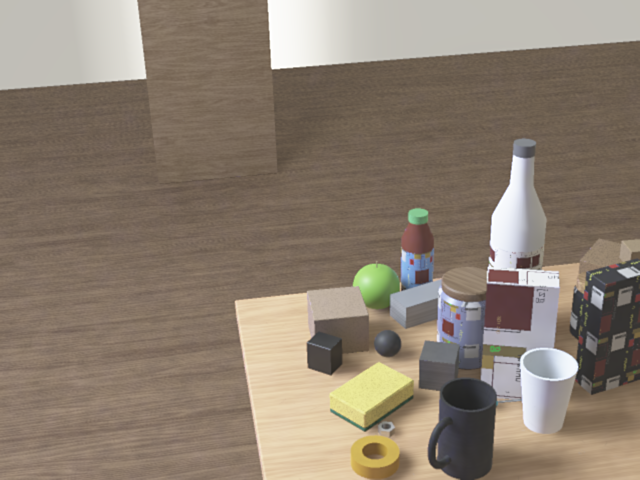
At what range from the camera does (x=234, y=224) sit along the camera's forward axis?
385.1cm

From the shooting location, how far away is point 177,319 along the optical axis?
321.1 cm

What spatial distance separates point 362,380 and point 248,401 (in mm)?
1576

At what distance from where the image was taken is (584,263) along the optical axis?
151.7cm

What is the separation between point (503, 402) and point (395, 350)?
0.176 m

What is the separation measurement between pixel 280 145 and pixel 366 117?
1.873 ft

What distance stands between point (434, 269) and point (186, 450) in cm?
126.6

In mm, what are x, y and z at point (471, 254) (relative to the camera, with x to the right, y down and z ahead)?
(575, 55, 3563)

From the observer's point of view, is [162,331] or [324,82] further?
[324,82]

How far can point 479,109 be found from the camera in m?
4.994

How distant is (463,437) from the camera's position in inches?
43.45

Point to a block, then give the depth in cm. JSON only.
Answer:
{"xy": [324, 353], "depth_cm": 131.8}

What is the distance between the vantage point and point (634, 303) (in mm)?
1230

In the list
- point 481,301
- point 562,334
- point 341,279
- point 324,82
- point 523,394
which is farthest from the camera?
point 324,82

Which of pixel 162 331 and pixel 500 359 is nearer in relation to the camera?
pixel 500 359

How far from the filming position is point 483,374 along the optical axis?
1259mm

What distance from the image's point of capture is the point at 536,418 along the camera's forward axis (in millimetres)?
1195

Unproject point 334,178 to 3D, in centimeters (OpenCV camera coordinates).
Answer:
(6.5, -27.8, 423.9)
